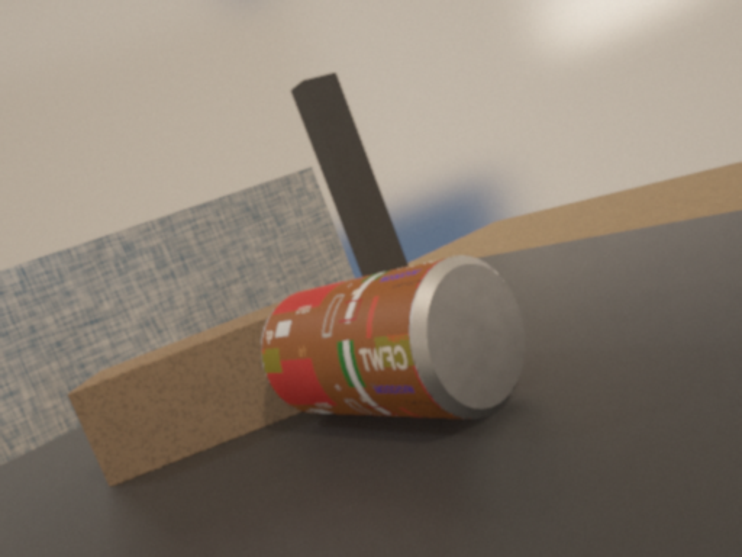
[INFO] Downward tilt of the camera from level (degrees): 7°
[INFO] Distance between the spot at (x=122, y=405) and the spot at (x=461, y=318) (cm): 21 centimetres
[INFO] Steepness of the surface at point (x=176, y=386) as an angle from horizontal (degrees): 90°
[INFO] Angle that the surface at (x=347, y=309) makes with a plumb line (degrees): 50°
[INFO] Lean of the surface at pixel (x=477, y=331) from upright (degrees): 0°
